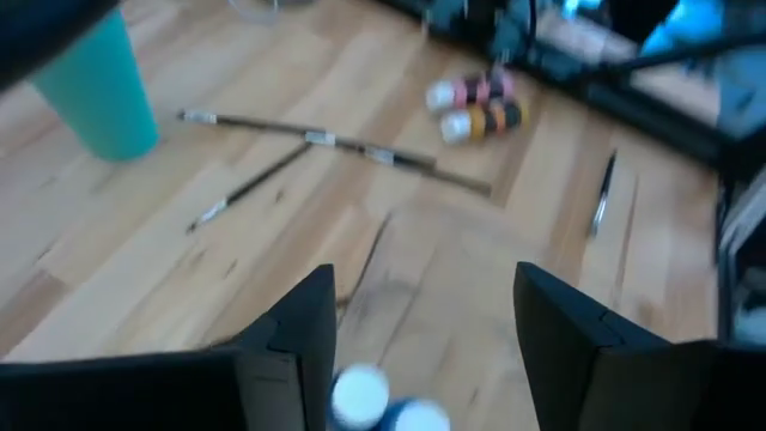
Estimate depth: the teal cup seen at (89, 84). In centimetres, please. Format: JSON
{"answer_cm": 26.4}

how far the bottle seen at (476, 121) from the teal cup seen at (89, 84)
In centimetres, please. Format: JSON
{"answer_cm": 33.1}

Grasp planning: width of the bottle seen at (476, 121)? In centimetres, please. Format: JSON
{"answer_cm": 3.2}

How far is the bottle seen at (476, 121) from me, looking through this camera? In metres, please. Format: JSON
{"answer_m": 0.405}

